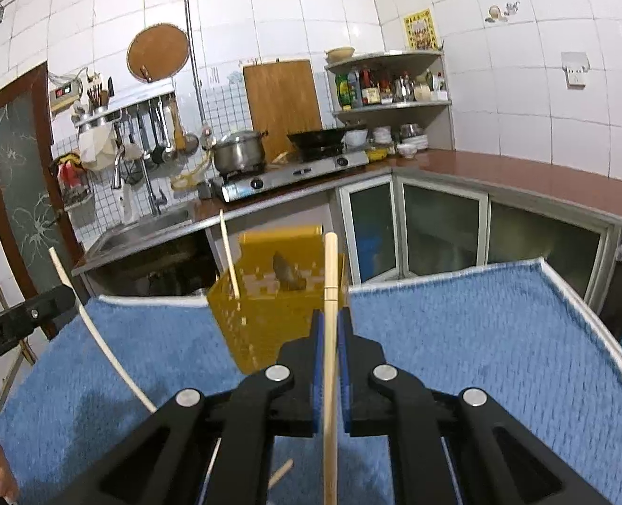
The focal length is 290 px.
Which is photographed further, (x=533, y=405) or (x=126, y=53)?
(x=126, y=53)

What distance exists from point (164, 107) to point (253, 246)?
54.02 inches

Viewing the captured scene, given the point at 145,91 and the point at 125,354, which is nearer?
the point at 125,354

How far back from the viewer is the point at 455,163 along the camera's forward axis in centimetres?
123.4

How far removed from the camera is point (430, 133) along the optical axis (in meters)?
1.677

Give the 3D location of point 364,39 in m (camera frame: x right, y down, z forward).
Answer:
(0.357, -1.493, 1.621)

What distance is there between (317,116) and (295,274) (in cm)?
157.1

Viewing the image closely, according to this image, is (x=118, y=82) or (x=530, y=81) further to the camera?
(x=118, y=82)

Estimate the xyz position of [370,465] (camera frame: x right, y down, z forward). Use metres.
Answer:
(0.053, 0.204, 0.219)

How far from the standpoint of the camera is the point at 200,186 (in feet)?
4.782

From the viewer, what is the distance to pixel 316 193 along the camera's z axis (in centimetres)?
129.2

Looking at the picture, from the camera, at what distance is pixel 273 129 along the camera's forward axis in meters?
1.580

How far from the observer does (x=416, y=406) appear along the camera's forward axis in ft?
0.210

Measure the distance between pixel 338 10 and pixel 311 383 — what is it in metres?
2.191

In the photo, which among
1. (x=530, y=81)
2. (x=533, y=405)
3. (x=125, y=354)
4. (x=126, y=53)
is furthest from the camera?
(x=126, y=53)

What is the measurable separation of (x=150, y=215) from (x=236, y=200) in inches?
22.29

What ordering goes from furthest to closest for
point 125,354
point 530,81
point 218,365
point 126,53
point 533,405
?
point 126,53, point 530,81, point 125,354, point 218,365, point 533,405

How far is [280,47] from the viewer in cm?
144.0

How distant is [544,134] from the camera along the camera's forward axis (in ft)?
3.233

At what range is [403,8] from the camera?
1362 mm

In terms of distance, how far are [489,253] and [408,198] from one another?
49.3cm

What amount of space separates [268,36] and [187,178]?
98.6 cm

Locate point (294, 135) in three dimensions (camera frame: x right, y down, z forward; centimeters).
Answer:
(-8.4, -57.8, 135.8)
